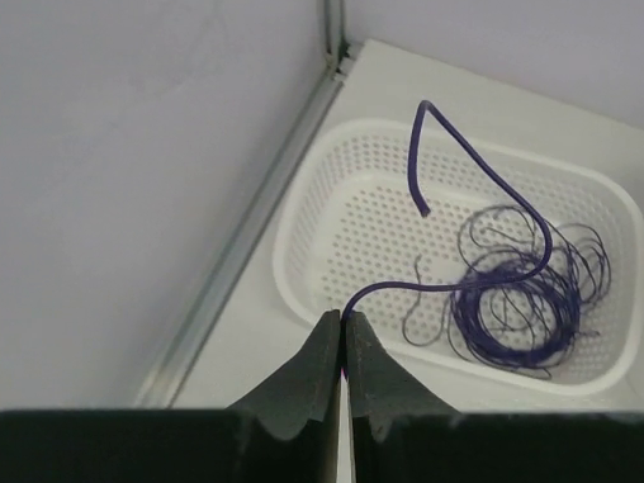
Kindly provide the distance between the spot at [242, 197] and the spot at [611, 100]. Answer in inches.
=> 19.1 inches
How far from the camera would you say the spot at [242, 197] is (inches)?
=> 25.5 inches
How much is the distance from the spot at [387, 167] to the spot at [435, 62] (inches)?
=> 7.7 inches
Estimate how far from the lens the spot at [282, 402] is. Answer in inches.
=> 3.2 inches
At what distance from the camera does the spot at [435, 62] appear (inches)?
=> 27.0 inches
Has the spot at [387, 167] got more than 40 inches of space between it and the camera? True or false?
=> false
